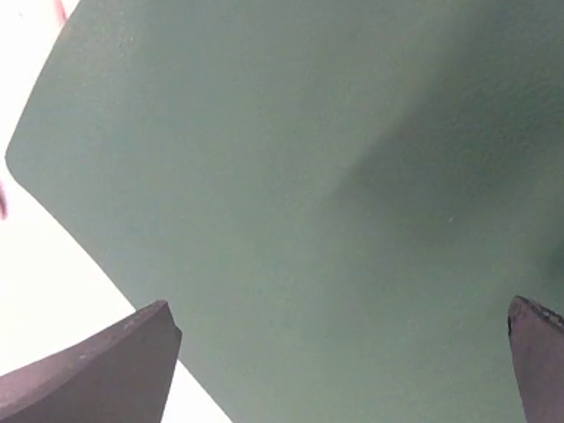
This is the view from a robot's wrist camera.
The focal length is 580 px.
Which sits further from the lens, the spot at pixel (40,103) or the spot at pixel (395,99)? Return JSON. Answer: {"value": "spot at pixel (40,103)"}
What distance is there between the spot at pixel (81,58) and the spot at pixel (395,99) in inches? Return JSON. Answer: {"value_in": 7.4}
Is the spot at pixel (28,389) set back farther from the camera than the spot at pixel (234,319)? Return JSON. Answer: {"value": false}
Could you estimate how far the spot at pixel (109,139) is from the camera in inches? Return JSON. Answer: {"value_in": 12.1}
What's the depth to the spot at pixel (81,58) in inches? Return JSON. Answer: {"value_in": 12.0}
